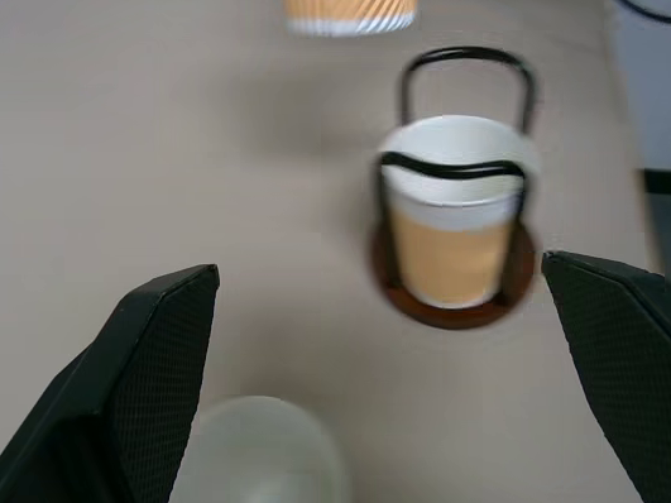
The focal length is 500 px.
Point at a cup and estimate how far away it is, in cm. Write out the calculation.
Location: (429, 192)
Opposite edges: (381, 153), (525, 195)
Apparent size = √((525 - 381)² + (195 - 153)²) = 150 px
Physical size ≈ 6.6 cm
Depth = focal length · physical size / apparent size = 500 · 6.6 / 150 = 22.0 cm
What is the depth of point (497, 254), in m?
0.250
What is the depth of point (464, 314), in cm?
28.1
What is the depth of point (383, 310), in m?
0.296
